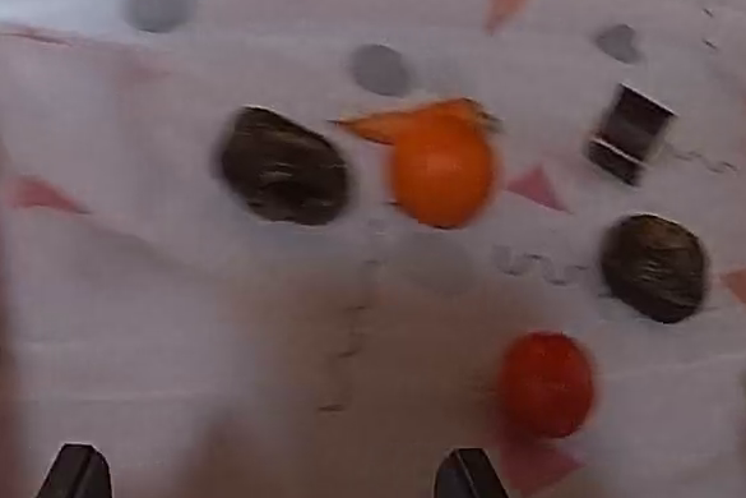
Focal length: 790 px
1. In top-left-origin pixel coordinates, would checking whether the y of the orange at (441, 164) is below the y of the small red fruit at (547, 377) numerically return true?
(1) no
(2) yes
2
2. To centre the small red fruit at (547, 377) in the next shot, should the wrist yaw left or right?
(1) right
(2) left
1
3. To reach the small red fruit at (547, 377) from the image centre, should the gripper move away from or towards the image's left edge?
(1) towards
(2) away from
2
